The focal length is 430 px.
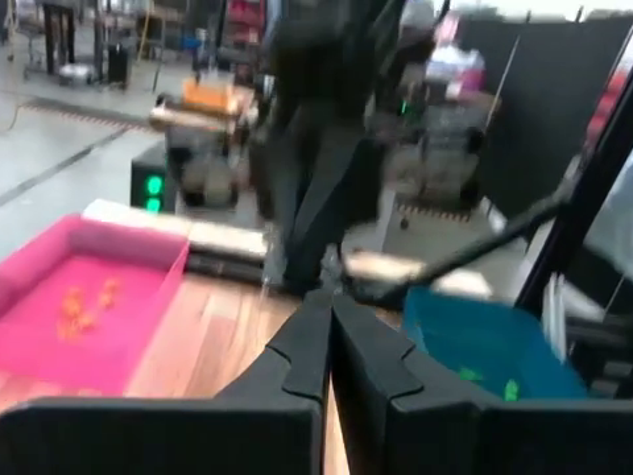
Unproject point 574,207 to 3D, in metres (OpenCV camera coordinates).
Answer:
(0.358, -0.041, 0.609)

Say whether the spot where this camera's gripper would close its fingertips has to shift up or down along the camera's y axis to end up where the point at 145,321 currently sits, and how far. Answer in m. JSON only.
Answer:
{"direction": "down", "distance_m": 0.074}

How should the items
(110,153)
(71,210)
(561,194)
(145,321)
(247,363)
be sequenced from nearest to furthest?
1. (145,321)
2. (247,363)
3. (561,194)
4. (71,210)
5. (110,153)

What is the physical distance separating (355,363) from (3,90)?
5.70 metres

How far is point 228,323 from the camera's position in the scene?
1.860ft

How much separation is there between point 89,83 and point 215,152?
593.7cm

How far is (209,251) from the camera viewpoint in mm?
697

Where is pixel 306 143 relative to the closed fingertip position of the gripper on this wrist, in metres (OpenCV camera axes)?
(-0.010, -0.071, 0.122)

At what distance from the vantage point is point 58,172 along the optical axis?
292.6 cm

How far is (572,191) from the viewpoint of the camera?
0.60 m

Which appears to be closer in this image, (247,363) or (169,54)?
(247,363)

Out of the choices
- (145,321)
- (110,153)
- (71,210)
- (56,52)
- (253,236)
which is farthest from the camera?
(56,52)

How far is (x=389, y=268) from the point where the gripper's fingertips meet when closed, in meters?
0.70

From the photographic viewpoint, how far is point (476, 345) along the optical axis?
64.6 centimetres

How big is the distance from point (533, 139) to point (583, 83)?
491 mm

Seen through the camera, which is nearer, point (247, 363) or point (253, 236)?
point (247, 363)

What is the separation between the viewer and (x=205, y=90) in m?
1.86

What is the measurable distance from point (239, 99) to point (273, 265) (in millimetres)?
1453

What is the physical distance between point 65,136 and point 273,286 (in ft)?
12.11

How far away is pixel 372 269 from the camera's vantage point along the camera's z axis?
0.78m

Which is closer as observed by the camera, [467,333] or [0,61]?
[467,333]

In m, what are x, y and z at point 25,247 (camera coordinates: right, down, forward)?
(-0.366, 0.012, 0.514)

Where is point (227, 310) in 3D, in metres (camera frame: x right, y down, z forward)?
(-0.125, 0.103, 0.593)

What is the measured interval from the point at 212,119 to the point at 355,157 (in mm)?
1567

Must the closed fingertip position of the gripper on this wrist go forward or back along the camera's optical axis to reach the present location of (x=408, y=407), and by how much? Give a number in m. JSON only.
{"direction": "back", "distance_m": 0.053}

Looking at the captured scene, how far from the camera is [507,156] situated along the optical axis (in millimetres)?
3604

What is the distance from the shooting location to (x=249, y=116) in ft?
5.70
